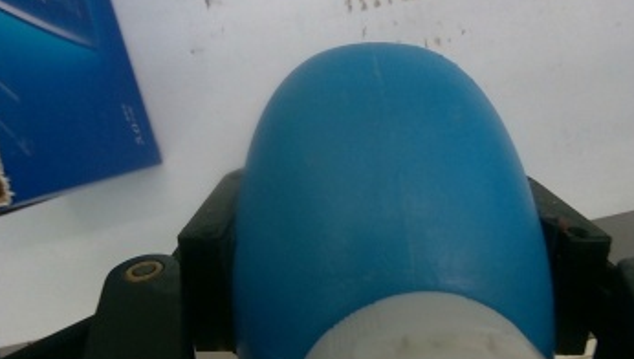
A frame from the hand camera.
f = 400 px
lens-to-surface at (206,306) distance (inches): 3.1
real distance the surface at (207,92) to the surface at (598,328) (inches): 12.8
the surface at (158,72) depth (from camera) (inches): 13.5
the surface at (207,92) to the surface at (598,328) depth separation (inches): 10.7
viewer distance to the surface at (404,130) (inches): 3.0
